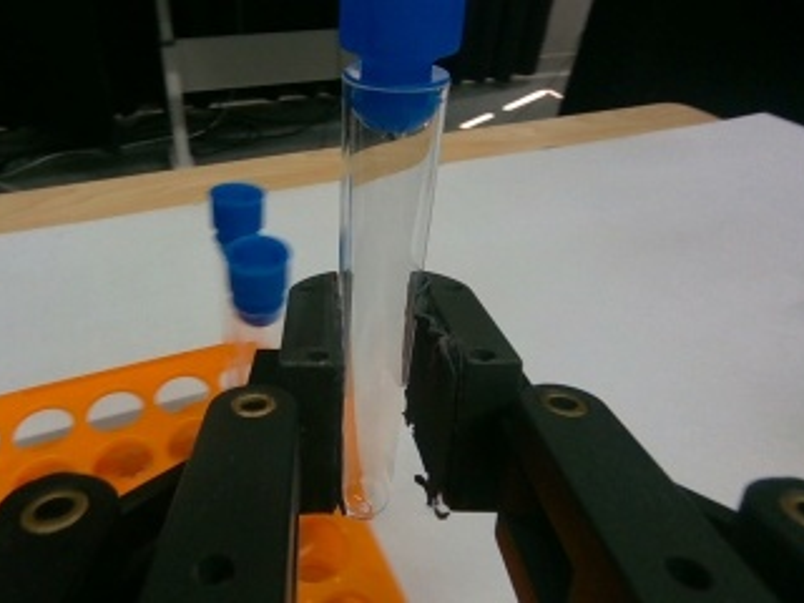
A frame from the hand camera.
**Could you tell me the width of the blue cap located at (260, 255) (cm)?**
1.3 cm

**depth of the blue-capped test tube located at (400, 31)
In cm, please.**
It's 5.9 cm away.

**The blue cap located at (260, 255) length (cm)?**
2.3 cm.

